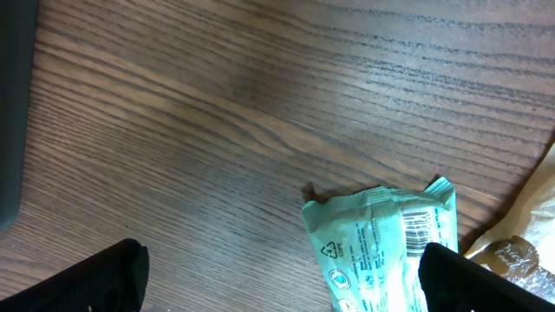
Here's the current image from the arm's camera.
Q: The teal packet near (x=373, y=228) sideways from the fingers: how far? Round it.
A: The left/right gap between the gripper fingers and the teal packet near (x=373, y=228) measures 5 centimeters right.
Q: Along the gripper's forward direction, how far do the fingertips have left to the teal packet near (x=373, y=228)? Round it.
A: The approach-axis offset between the TCP and the teal packet near (x=373, y=228) is 4 centimeters.
